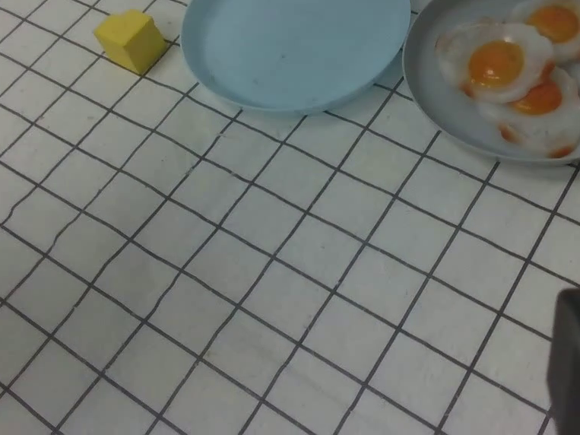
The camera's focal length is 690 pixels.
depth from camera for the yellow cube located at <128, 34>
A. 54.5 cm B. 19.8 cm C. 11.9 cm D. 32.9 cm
A
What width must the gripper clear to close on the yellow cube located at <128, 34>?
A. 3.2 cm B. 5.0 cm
B
